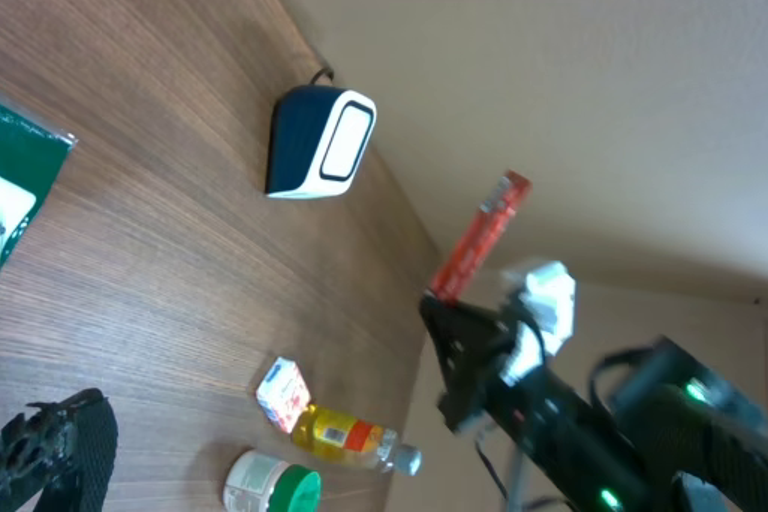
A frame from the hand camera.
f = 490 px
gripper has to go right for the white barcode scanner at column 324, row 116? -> nope
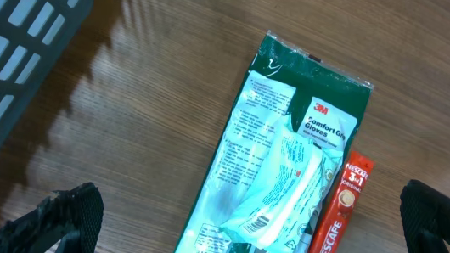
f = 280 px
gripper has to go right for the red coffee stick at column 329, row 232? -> yep
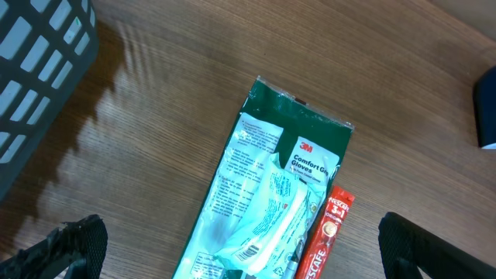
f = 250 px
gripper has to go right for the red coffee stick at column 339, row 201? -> yep
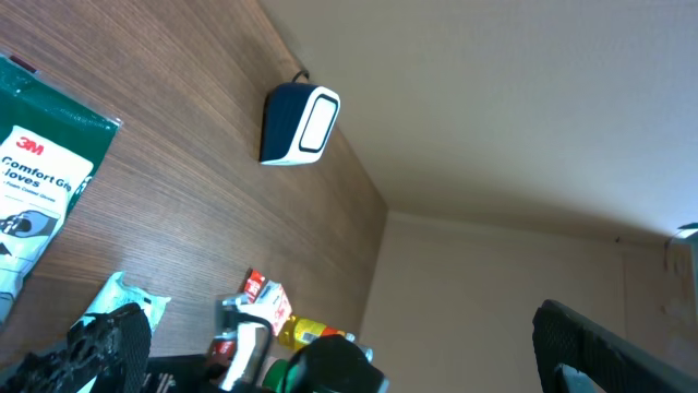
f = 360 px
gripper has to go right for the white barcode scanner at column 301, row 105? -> nope
